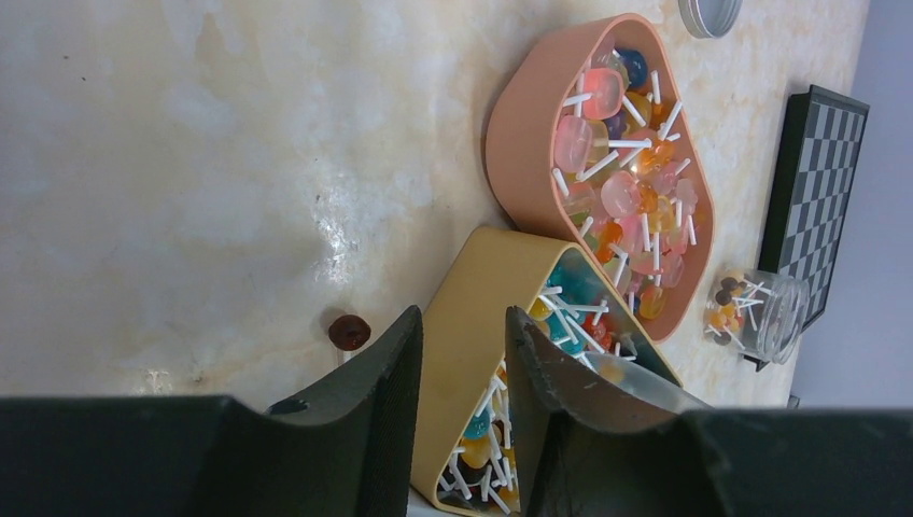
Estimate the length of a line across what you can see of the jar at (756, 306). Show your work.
True span ≈ 8.6 cm
Edge pixels: (744, 355), (765, 271)
Span in the image = √((765 − 744)² + (355 − 271)²) = 87 px
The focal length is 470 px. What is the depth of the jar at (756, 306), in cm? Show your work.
Distance from the camera = focal length × true span ÷ span in the image = 470 × 8.6 ÷ 87 = 46.5 cm
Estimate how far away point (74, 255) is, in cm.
12.3
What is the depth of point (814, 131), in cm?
50.2
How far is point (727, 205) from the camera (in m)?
0.430
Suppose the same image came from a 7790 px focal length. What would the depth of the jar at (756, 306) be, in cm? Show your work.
Distance from the camera = focal length × true span ÷ span in the image = 7790 × 8.6 ÷ 87 = 770.0 cm
